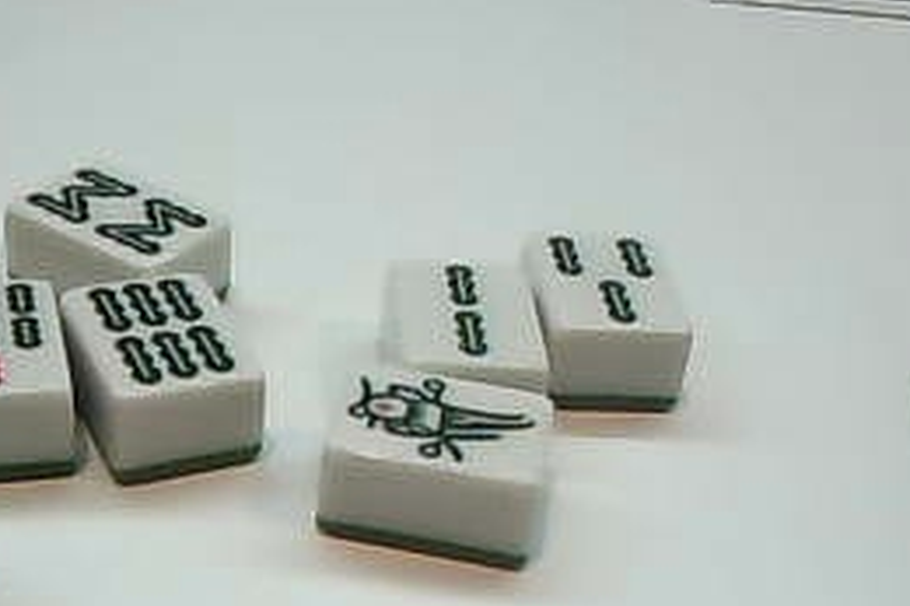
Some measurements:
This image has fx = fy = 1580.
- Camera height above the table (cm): 20.3
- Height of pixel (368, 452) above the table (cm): 2.0
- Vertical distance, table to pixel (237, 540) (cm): 0.0
